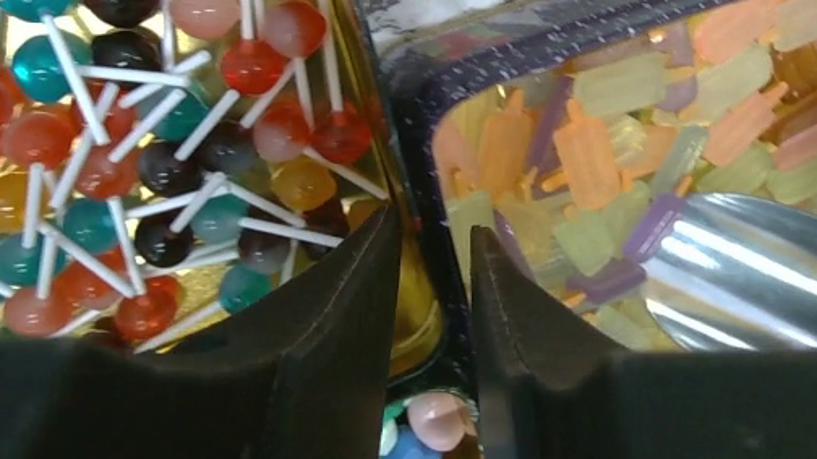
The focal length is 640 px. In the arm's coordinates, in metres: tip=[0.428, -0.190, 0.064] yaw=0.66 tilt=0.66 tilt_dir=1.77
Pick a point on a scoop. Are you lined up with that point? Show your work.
Scoop: pixel (748, 273)
Spot straight below the gripper: (424, 240)
Offset right in the image ≈ 0.115 m
Offset up in the image ≈ -0.035 m
Image right, in the arm's axes = (cos(yaw), sin(yaw)) = (cos(0.66), sin(0.66)) = (0.790, 0.613)
Image up, in the arm's axes = (-sin(yaw), cos(yaw)) = (-0.613, 0.790)
Move = offset right * image right + offset up * image up = 0.115 * (0.790, 0.613) + (-0.035) * (-0.613, 0.790) = (0.112, 0.043) m
Target = tip + move = (0.428, -0.190) + (0.112, 0.043) = (0.540, -0.147) m
Length of the move = sqrt(0.112^2 + 0.043^2) = 0.120 m
Lined up (within 0.02 m)? 0.120 >= 0.02, so no
